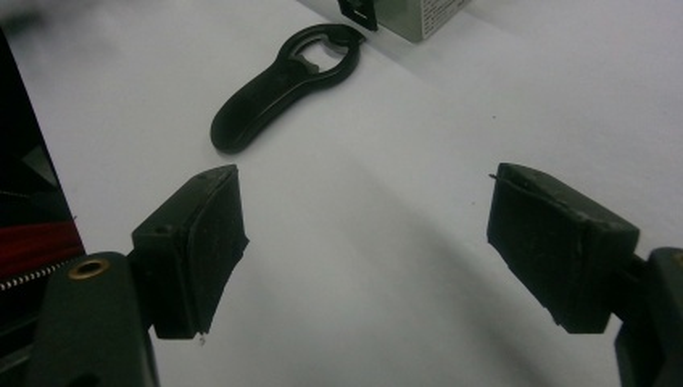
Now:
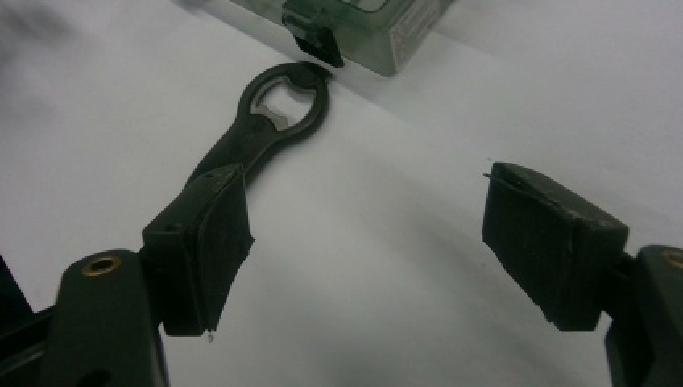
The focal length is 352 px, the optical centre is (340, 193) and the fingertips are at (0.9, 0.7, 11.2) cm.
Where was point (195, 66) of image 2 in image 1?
[248, 21]
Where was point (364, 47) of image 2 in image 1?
[399, 18]
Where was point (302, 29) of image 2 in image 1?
out of view
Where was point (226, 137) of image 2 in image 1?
[262, 75]
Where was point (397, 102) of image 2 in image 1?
[420, 67]
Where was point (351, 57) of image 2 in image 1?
[386, 24]
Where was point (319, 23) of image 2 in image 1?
out of view
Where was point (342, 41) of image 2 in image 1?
[380, 11]
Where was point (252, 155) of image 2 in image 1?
[282, 91]
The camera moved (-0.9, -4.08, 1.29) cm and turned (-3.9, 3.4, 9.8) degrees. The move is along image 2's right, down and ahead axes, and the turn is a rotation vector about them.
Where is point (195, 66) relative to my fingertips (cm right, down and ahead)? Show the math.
Same point in image 1: (248, 21)
Lens distortion: small
With the camera's turn undone = (248, 21) rotated by (3.9, -3.4, -9.8) degrees = (190, 8)
Disparity in y = 8 - 66 = -58 px
Pixels from centre = 8 - 193 = -185 px
Depth = (focal length * move down - pixels from centre * move ahead) / disparity = (352 * (-4.08) - (-185) * 1.29) / (-58) = (-1436.16 - (-238.65)) / (-58) = -1197.51 / (-58) = 20.6 cm
Right of the camera = (x - centre x) * depth / focal length = (195 - 340) * 20.6 / 352 = -8.5 cm
Down from the camera = (y - centre y) * depth / focal length = (66 - 193) * 20.6 / 352 = -7.4 cm
Offset = (right, down, depth) - fingertips = (-8.5, -7.4, 20.6) - (0.9, 0.7, 11.2) = (-9.4, -8.1, 9.4) cm
Between the fingers? no
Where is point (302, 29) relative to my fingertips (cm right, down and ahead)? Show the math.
Same point in image 1: out of view, so can't triangulate
Depth by eye ≈ 15.7 cm
Right of the camera = (x - centre x) * depth / focal length = (302 - 340) * 15.7 / 352 = -1.7 cm
Down from the camera = (y - centre y) * depth / focal length = (29 - 193) * 15.7 / 352 = -7.3 cm
Offset = (right, down, depth) - fingertips = (-1.7, -7.3, 15.7) - (0.9, 0.7, 11.2) = (-2.6, -8.0, 4.5) cm
Between the fingers? no
